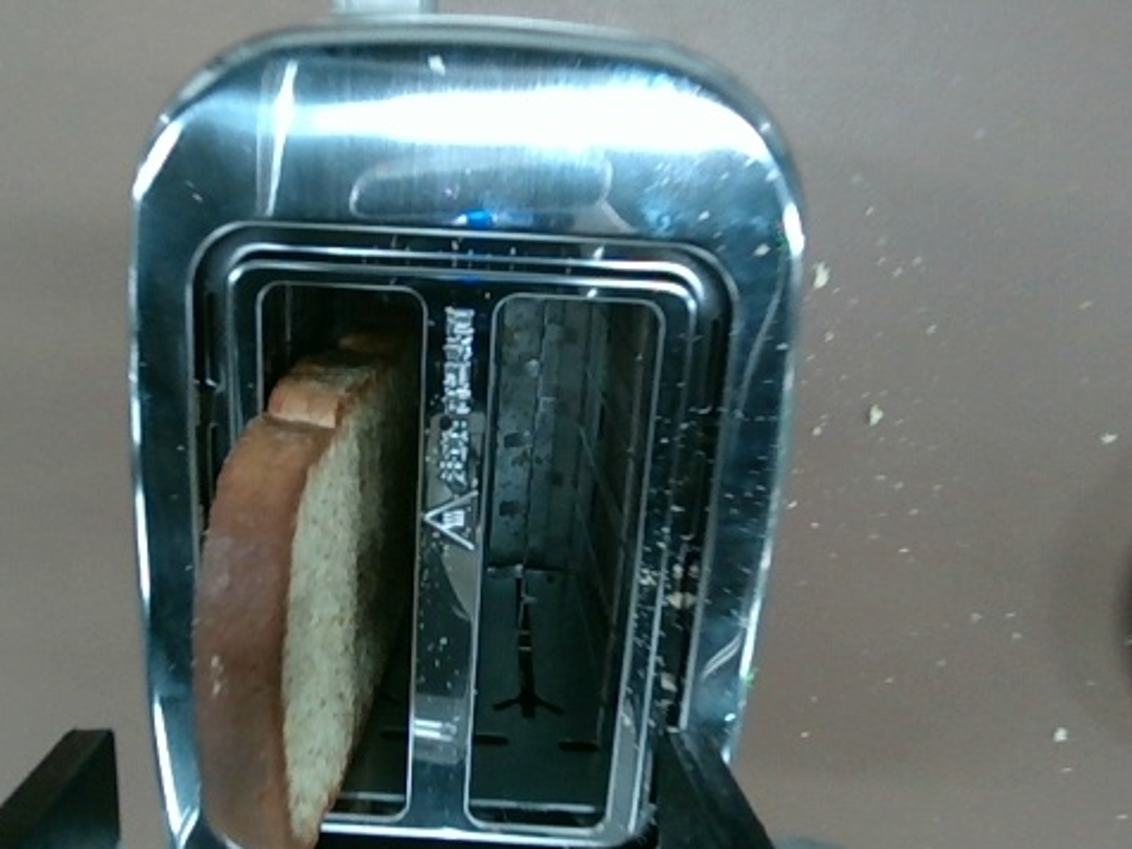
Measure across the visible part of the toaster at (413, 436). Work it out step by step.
Physical size ≈ 14.8 cm
Opposite edges: (135, 429), (786, 446)
Size in pixels = √((786 - 135)² + (446 - 429)²) = 651 px
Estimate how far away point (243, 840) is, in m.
0.193
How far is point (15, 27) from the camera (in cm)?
36.0
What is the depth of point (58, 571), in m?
0.424
